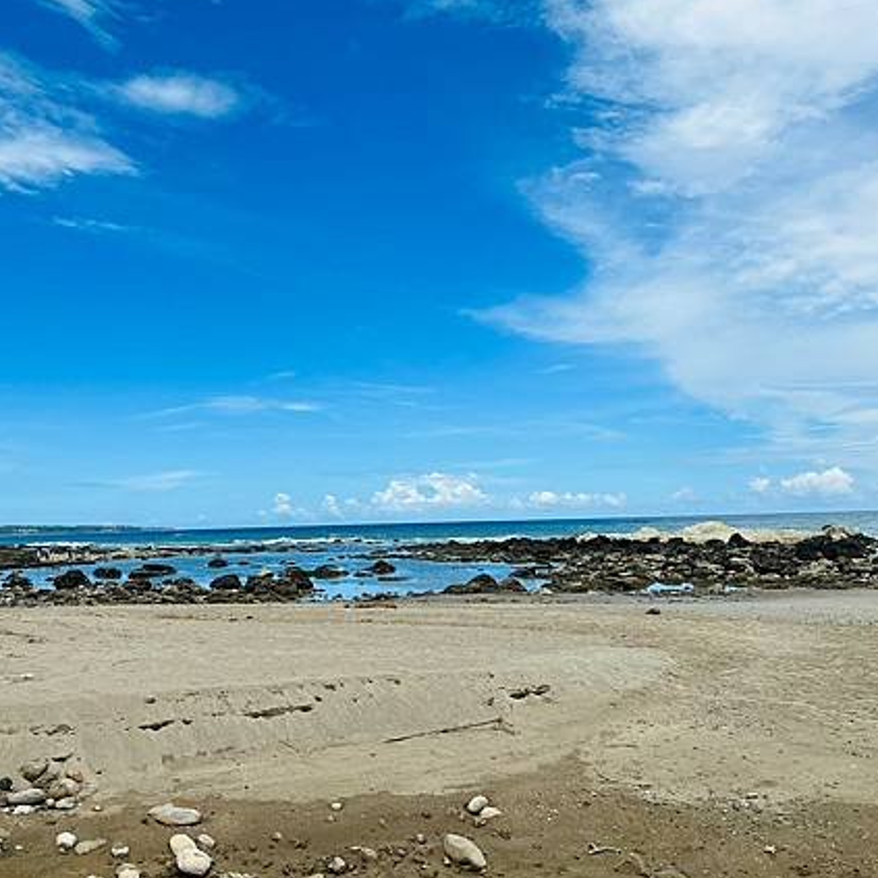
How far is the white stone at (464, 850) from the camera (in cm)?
748.4
